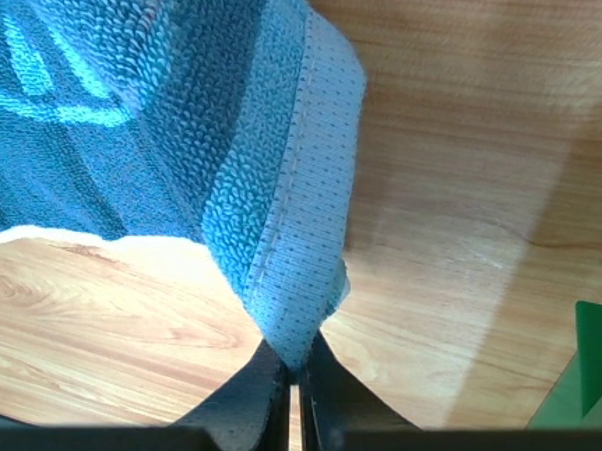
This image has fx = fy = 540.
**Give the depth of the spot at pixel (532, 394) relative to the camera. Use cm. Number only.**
18.7

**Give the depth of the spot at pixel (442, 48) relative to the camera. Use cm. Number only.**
12.1

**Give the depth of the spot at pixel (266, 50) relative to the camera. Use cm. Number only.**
11.0

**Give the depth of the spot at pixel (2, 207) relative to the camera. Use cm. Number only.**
20.2

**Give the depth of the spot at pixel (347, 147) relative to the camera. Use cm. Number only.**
11.3

